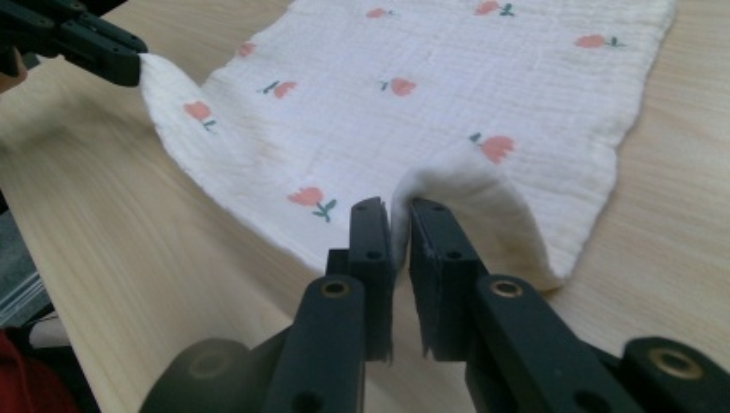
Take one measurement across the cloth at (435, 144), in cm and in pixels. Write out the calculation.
Actual size ≈ 22.1 cm
Edge pixels: (166, 144), (617, 144)
Apparent size = 617 − 166 = 451 px
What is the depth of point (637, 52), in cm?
20.3
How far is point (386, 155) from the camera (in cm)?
20.0
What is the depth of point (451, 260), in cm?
7.4
